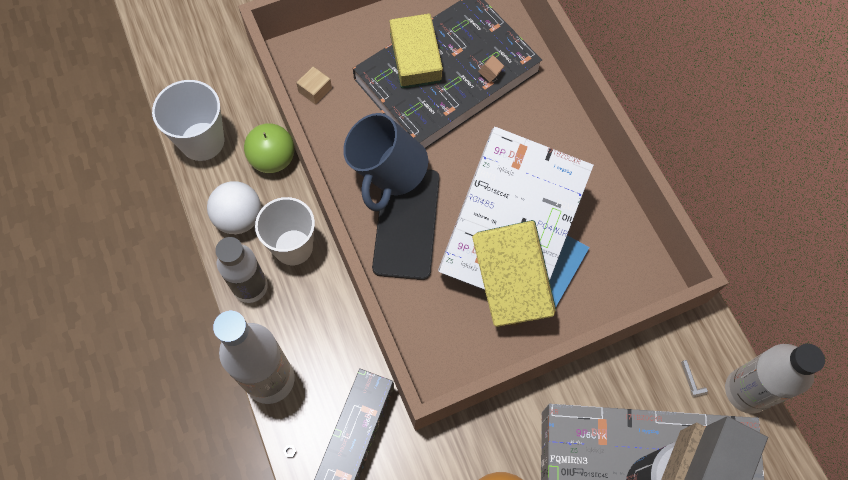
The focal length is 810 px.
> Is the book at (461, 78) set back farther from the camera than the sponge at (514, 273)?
Yes
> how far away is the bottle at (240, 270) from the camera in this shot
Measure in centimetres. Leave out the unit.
92.0
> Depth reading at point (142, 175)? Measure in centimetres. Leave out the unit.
190.8
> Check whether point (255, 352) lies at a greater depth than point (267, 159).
No
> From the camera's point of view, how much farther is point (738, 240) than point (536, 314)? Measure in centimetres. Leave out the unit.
54.6
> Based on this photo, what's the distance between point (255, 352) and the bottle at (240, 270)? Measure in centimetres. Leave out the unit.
13.9
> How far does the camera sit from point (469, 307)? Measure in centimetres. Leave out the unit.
100.8
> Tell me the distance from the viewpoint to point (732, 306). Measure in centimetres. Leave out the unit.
160.2
